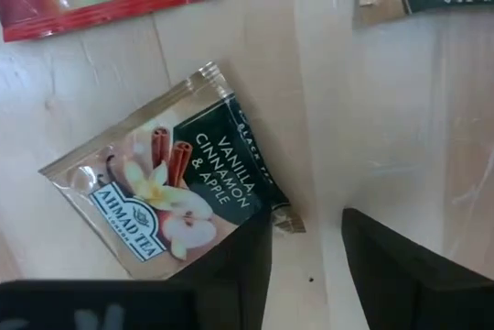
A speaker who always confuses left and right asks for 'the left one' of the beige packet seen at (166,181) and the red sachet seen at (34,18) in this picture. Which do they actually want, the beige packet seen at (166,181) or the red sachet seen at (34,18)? The beige packet
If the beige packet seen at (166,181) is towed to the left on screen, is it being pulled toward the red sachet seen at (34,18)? Yes
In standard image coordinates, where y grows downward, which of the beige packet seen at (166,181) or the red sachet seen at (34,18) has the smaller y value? The red sachet
